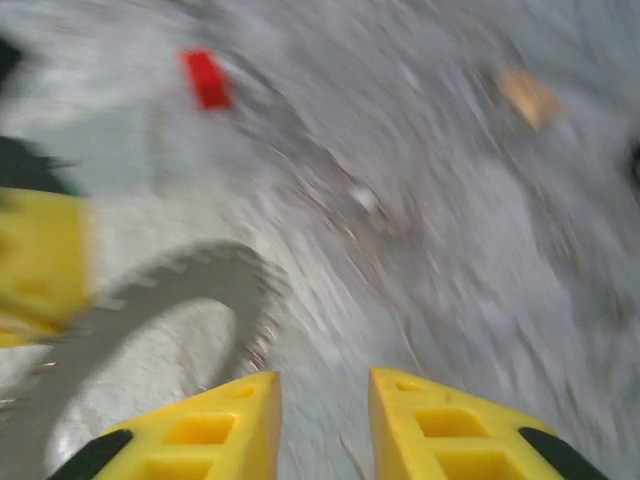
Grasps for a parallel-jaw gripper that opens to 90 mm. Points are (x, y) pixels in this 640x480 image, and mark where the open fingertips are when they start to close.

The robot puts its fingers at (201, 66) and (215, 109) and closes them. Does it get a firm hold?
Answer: Yes

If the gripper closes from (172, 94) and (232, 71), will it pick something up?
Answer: Yes

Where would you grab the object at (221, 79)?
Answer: [[180, 94], [231, 81]]

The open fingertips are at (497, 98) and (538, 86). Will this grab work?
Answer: Yes

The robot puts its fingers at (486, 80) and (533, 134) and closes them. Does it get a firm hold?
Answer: No

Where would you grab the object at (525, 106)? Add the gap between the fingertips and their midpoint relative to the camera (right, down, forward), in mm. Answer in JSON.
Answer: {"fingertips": [[500, 76], [547, 130]], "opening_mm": 88, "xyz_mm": [203, -140, 391]}

